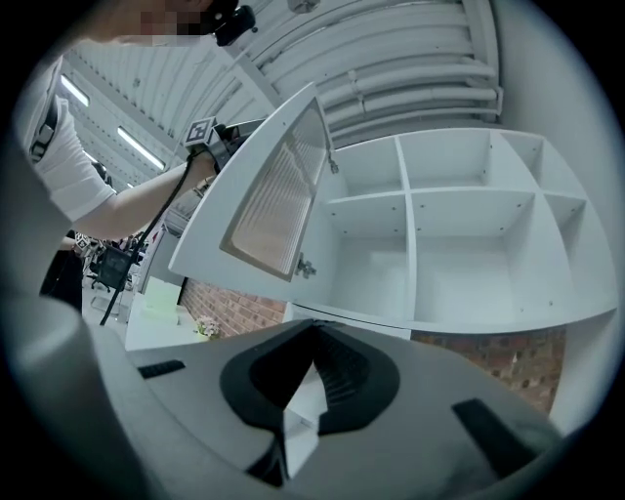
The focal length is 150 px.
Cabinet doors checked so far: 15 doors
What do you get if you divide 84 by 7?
12
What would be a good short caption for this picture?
Opening an empty white cabinet
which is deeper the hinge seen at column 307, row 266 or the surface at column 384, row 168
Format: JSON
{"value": "surface at column 384, row 168"}
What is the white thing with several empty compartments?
A wall cabinet
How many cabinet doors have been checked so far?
15 doors
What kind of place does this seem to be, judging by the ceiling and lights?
An industrial-style indoor workspace
